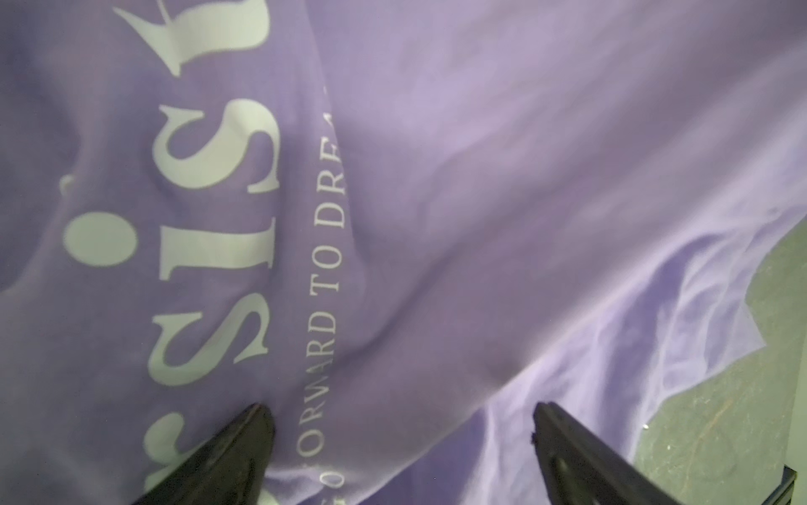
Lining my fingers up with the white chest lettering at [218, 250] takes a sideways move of 5.4 cm to the left.
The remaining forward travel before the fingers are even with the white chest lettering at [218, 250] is 1.2 cm.
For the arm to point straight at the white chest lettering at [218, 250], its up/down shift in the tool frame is 5.2 cm up.
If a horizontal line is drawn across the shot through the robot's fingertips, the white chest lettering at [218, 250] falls above it.
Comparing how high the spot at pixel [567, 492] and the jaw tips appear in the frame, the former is lower.
